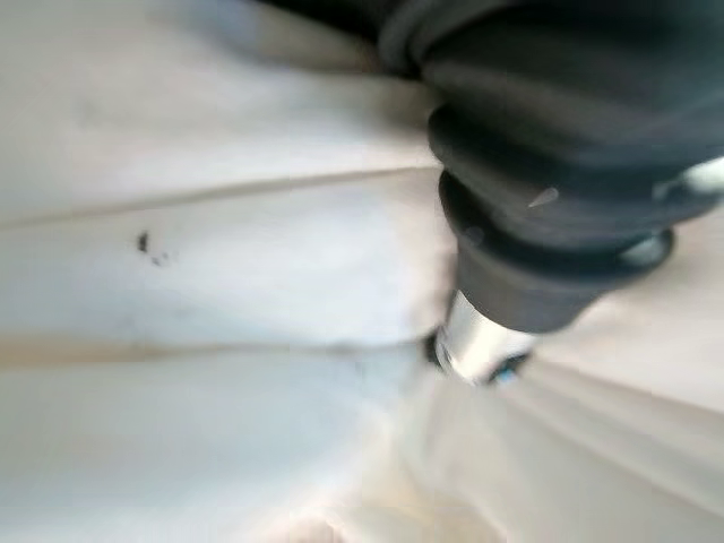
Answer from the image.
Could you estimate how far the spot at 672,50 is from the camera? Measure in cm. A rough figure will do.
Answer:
I'd say 4 centimeters.
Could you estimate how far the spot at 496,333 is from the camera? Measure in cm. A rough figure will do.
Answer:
I'd say 10 centimeters.
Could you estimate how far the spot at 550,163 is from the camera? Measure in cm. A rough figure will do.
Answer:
I'd say 9 centimeters.
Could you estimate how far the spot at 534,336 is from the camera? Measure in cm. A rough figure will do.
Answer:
I'd say 11 centimeters.
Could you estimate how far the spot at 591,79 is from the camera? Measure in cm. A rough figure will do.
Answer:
I'd say 8 centimeters.
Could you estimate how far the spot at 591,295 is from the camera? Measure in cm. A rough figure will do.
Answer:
I'd say 7 centimeters.
